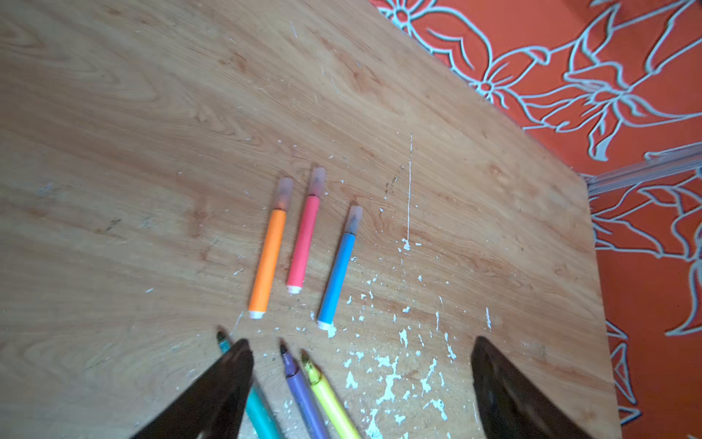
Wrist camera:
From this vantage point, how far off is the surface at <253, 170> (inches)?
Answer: 10.6 in
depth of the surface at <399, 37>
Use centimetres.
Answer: 44.3 cm
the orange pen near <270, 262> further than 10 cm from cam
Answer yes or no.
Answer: Yes
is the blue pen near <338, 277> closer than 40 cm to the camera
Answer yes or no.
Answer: Yes
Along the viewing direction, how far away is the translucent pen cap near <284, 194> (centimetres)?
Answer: 26.7 cm
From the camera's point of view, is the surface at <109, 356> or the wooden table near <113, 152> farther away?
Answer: The wooden table near <113, 152>
